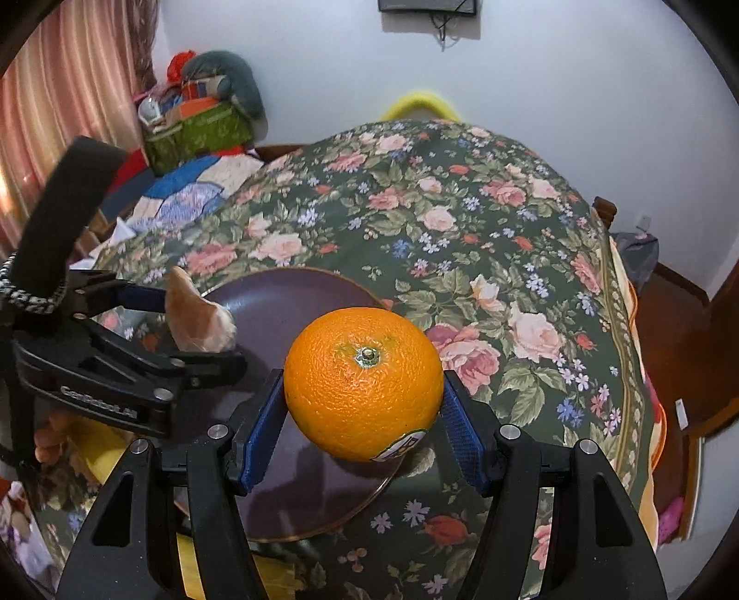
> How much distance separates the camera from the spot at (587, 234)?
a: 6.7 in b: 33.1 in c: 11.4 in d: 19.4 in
c
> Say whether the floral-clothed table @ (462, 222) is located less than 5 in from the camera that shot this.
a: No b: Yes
a
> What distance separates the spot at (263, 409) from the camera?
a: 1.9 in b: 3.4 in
b
